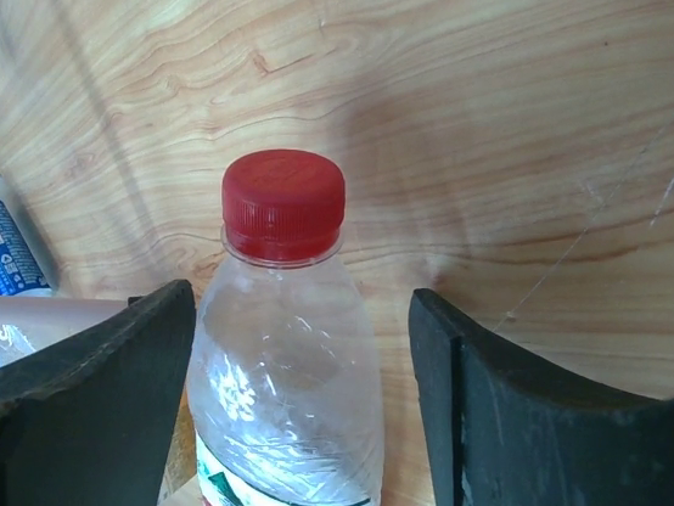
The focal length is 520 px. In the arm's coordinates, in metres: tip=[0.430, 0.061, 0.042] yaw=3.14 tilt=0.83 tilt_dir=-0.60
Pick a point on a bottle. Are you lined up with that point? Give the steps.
Bottle: at (285, 361)
Spot straight below the gripper: (299, 293)
Error right in the image ~ 0.009 m, after correcting for the viewing angle (in raw pixels, the point is left of the landing spot)
Error up in the image ~ -0.010 m
Image right, in the arm's axes = (cos(yaw), sin(yaw)) = (cos(3.14), sin(3.14)) = (-1.000, 0.002)
Image up, in the arm's axes = (-sin(yaw), cos(yaw)) = (-0.002, -1.000)
Move = error right * image right + error up * image up = 0.009 * (-1.000, 0.002) + (-0.010) * (-0.002, -1.000) = (-0.009, 0.010) m
Target = tip + move = (0.430, 0.061) + (-0.009, 0.010) = (0.421, 0.071) m
Length of the move = sqrt((-0.009)**2 + 0.010**2) = 0.013 m
Lined up (within 0.02 m)? 0.013 < 0.02, so yes
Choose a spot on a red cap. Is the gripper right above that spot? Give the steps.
Red cap: at (281, 184)
Spot straight below the gripper: (299, 293)
Error right in the image ~ 0.005 m, after correcting for the viewing angle (in raw pixels, the point is left of the landing spot)
Error up in the image ~ 0.038 m
Image right, in the arm's axes = (cos(yaw), sin(yaw)) = (cos(3.14), sin(3.14)) = (-1.000, 0.002)
Image up, in the arm's axes = (-sin(yaw), cos(yaw)) = (-0.002, -1.000)
Move = error right * image right + error up * image up = 0.005 * (-1.000, 0.002) + 0.038 * (-0.002, -1.000) = (-0.005, -0.038) m
Target = tip + move = (0.430, 0.061) + (-0.005, -0.038) = (0.425, 0.023) m
Length of the move = sqrt((-0.005)**2 + (-0.038)**2) = 0.038 m
Lined up (within 0.02 m)? 0.038 >= 0.02, so no
